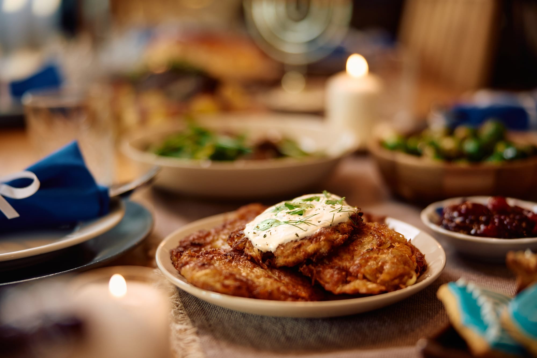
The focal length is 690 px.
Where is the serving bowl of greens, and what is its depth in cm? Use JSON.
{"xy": [241, 154], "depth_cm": 83.0}
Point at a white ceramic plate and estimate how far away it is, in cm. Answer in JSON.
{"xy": [304, 308], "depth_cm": 46.4}
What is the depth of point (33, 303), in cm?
40.4
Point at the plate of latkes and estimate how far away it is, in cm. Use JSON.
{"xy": [300, 258], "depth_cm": 50.1}
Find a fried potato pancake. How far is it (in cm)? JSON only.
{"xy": [243, 277], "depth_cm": 49.7}
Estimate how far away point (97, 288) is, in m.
0.405
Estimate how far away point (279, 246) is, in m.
0.508
